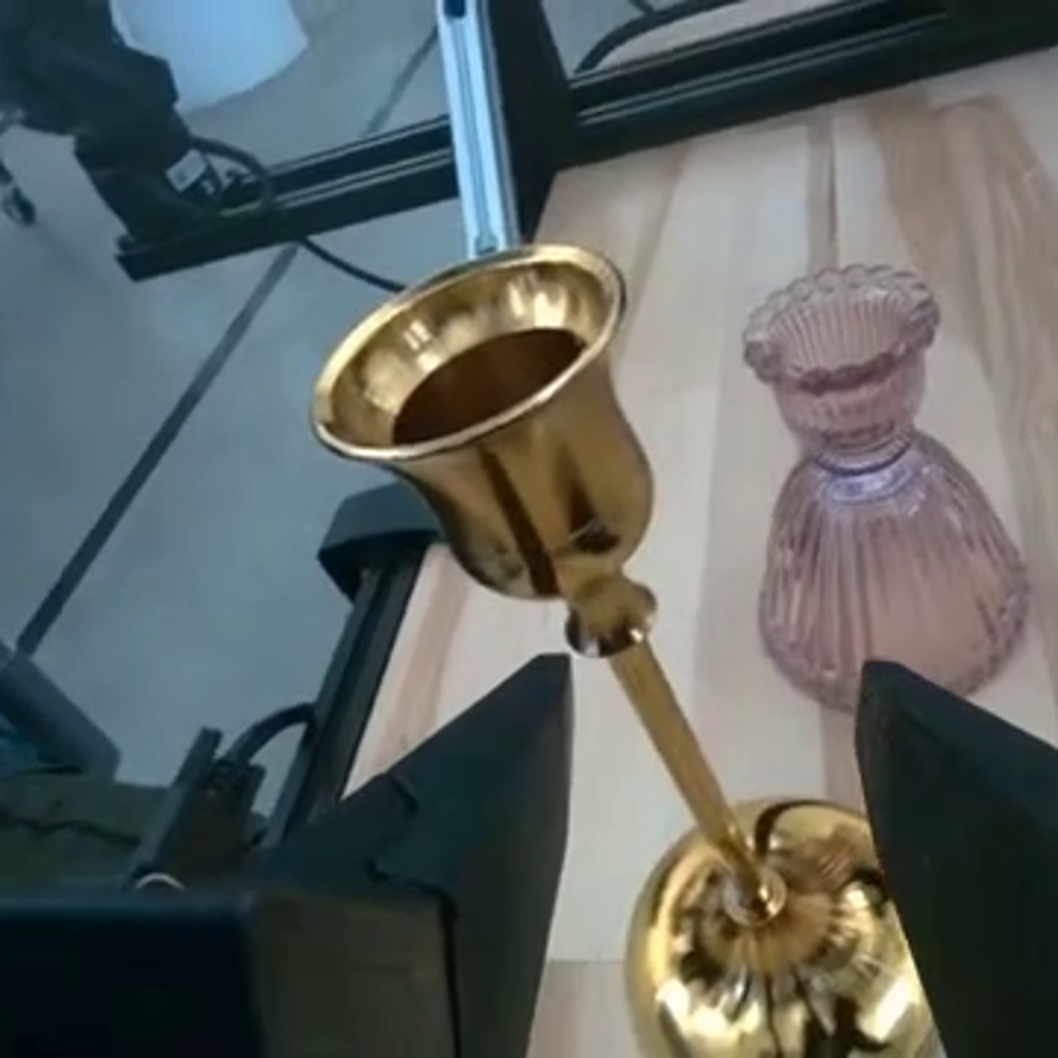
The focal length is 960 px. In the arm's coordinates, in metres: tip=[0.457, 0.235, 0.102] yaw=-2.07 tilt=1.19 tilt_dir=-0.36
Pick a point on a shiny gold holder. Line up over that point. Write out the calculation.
Shiny gold holder: at (465, 398)
Going straight down, the gripper lands at: (868, 1021)
Offset right in the image ≈ -0.017 m
Offset up in the image ≈ 0.016 m
Image right, in the arm's axes = (cos(yaw), sin(yaw)) = (cos(-2.07), sin(-2.07)) = (-0.479, -0.878)
Image up, in the arm's axes = (-sin(yaw), cos(yaw)) = (0.878, -0.479)
Move = offset right * image right + offset up * image up = -0.017 * (-0.479, -0.878) + 0.016 * (0.878, -0.479) = (0.022, 0.007) m
Target = tip + move = (0.457, 0.235) + (0.022, 0.007) = (0.479, 0.242) m
Length of the move = sqrt(0.022^2 + 0.007^2) = 0.023 m
Lined up before the move (within 0.02 m)? 0.023 >= 0.02, so no
